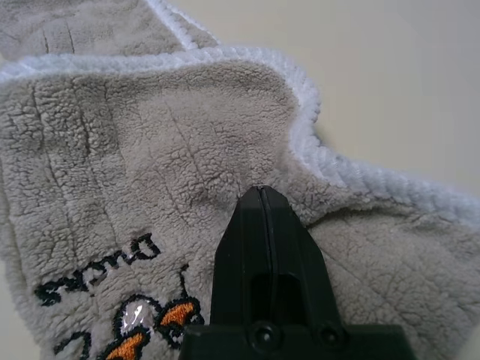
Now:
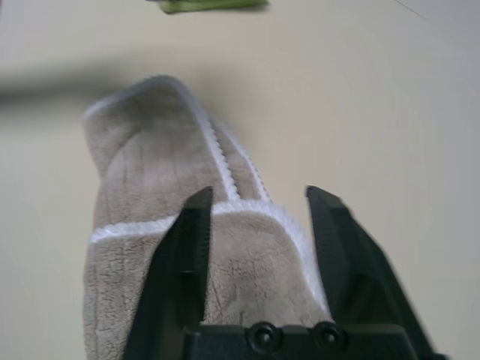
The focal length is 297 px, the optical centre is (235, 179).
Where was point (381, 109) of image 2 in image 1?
out of view
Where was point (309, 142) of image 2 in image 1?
out of view
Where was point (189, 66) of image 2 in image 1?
out of view
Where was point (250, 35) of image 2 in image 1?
out of view
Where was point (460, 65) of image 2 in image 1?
out of view
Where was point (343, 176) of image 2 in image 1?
[342, 17]
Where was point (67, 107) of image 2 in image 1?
out of view
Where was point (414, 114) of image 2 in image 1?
out of view
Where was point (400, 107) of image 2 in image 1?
out of view
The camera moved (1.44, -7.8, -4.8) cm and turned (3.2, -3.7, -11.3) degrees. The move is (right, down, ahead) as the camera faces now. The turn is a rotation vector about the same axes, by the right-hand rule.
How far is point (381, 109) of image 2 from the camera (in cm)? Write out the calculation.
Same point in image 1: out of view, so can't triangulate
Depth ≈ 27.9 cm
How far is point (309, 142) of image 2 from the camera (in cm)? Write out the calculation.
Same point in image 1: out of view, so can't triangulate
Depth ≈ 26.1 cm
